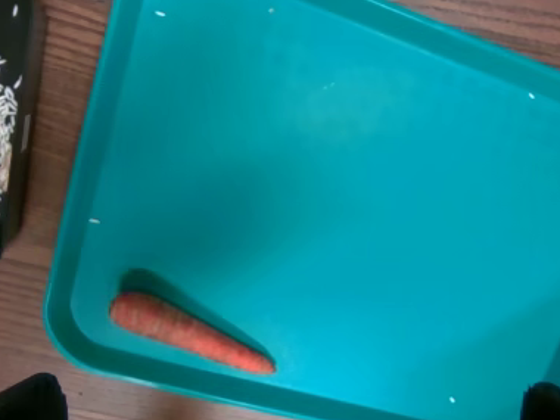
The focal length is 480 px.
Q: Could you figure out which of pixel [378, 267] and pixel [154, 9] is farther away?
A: Pixel [378, 267].
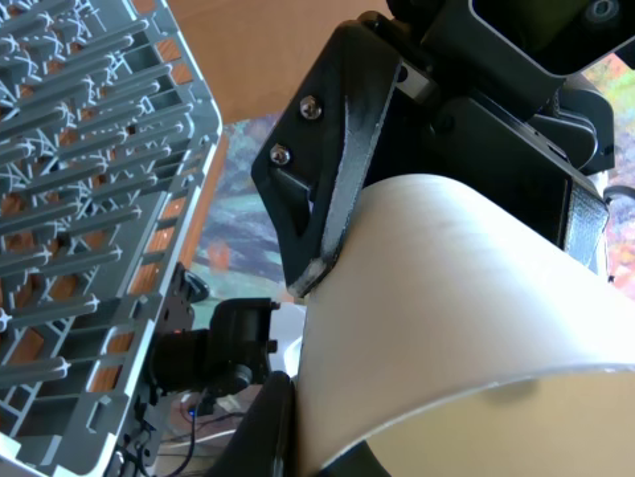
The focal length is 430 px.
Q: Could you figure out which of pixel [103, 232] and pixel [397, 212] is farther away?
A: Pixel [103, 232].
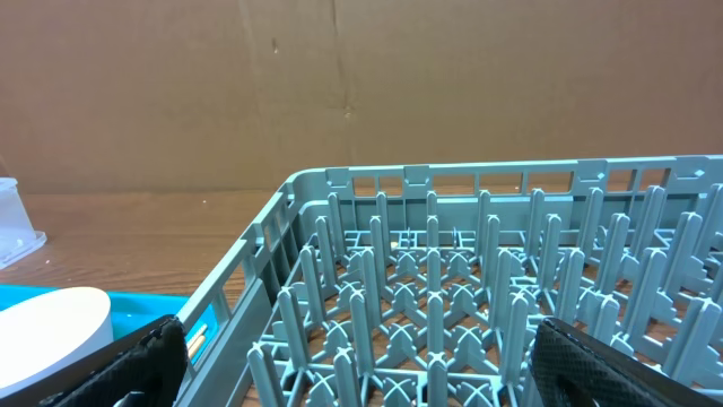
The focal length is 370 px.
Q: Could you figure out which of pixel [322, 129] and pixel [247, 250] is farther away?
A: Pixel [322, 129].
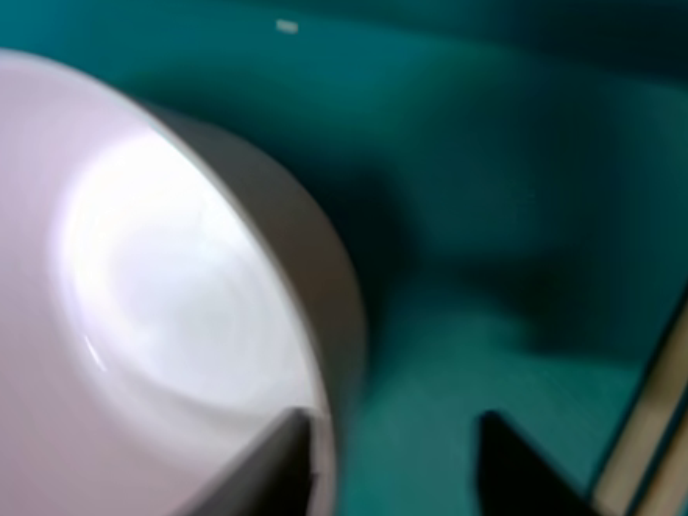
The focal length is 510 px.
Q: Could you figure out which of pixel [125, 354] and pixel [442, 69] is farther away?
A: Pixel [125, 354].
